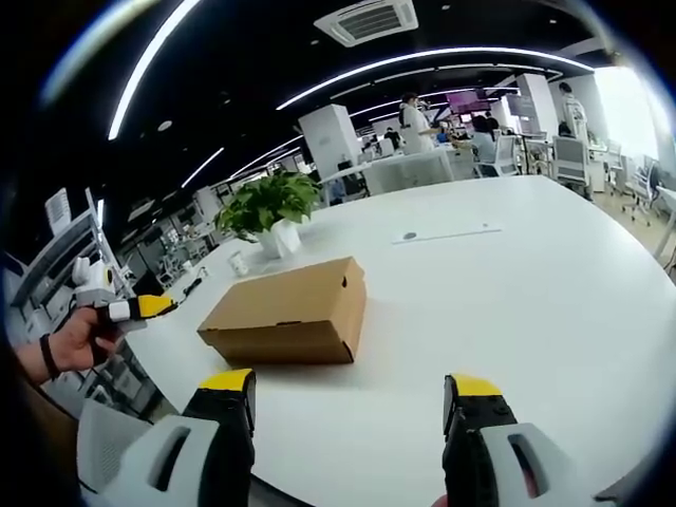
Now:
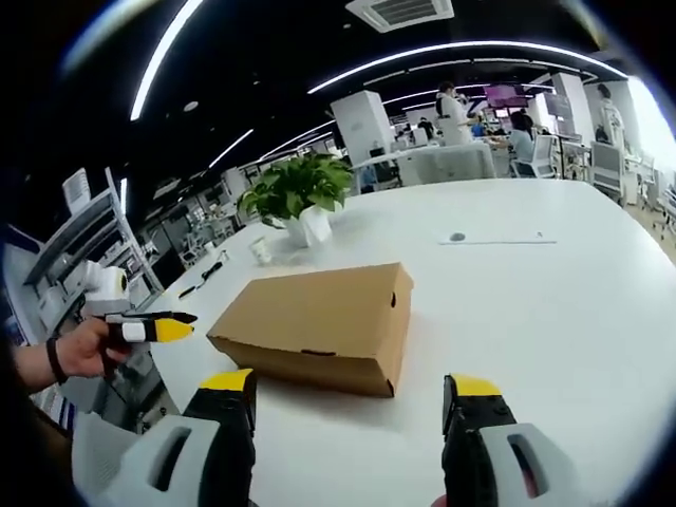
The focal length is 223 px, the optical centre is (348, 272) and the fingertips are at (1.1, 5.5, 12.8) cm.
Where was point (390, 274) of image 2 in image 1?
[342, 264]
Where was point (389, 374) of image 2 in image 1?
[344, 336]
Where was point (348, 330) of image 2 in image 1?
[309, 305]
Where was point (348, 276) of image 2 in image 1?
[310, 270]
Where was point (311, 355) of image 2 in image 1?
[282, 326]
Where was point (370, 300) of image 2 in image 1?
[326, 284]
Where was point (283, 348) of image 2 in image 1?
[262, 325]
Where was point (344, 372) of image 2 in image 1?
[309, 340]
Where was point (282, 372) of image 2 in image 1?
[261, 353]
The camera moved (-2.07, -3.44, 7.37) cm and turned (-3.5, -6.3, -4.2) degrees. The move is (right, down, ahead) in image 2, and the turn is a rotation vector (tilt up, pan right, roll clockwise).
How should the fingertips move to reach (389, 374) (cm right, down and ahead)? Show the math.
In image 1: (344, 336)
Lens distortion: too large to triangulate
Estimated depth ≈ 20.9 cm
Right of the camera ≈ 4.2 cm
Down from the camera ≈ 10.5 cm
Offset = (right, down, depth) − fingertips = (4.2, 10.5, 20.9) − (1.1, 5.5, 12.8) = (3.1, 5.0, 8.1) cm
Would the fingertips close on that exact spot? no
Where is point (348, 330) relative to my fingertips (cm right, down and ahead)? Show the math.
In image 1: (309, 305)
Lens distortion: small
With the camera's turn undone = (309, 305) rotated by (3.5, 6.3, 4.2) degrees = (332, 289)
Shift in y = 289 − 330 = -41 px
Pixels from centre = 289 − 272 = 17 px
Depth = (focal length × move down − pixels from centre × move ahead) / shift = (223 × (-3.44) − 17 × 7.37) / (-41) = (-767.12 − 125.29) / (-41) = -892.41 / (-41) = 21.8 cm
Right of the camera = (x − centre x) × depth / focal length = (348 − 348) × 21.8 / 223 = 0.0 cm
Down from the camera = (y − centre y) × depth / focal length = (330 − 272) × 21.8 / 223 = 5.7 cm
Offset = (right, down, depth) − fingertips = (0.0, 5.7, 21.8) − (1.1, 5.5, 12.8) = (-1.1, 0.2, 9.0) cm
Would the fingertips close on that exact spot? no
